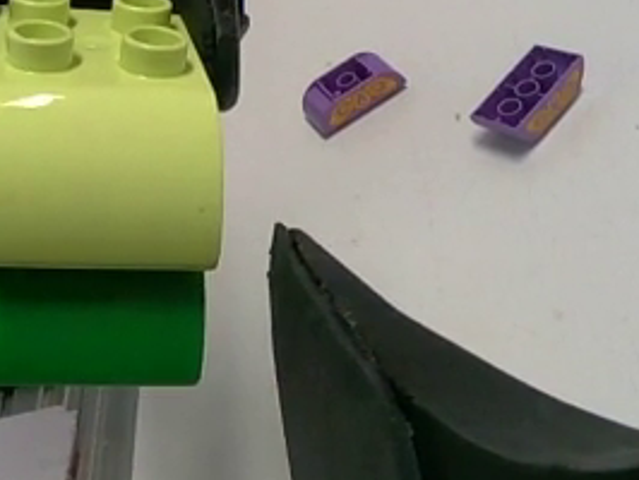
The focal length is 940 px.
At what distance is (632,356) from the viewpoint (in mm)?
451

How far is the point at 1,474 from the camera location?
52.8 cm

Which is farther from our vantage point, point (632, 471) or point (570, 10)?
point (570, 10)

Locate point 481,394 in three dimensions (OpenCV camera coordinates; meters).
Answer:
(0.014, 0.014, 0.090)

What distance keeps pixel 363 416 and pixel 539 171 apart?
0.47 meters

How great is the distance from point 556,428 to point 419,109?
538 millimetres

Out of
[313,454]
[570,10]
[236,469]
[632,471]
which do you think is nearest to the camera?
[632,471]

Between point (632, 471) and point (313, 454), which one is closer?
point (632, 471)

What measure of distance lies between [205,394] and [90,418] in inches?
2.91

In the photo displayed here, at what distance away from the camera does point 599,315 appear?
18.50 inches

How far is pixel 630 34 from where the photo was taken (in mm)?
582

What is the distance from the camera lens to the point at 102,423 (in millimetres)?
535

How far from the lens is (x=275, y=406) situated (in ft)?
1.64

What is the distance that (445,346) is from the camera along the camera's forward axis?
0.10 m

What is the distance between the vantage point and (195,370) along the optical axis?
129mm

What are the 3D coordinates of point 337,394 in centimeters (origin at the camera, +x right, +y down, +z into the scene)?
(0.1, 1.6, 10.2)

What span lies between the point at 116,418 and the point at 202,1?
16.77 inches

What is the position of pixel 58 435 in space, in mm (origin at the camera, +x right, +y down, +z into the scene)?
(-149, 112, 532)

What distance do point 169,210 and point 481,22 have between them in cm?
55.5

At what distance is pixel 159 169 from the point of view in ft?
0.38

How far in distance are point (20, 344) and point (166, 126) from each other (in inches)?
1.35

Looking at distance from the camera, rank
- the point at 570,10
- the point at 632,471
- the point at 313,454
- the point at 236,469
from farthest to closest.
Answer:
the point at 570,10 > the point at 236,469 > the point at 313,454 > the point at 632,471

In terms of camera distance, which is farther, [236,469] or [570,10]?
[570,10]
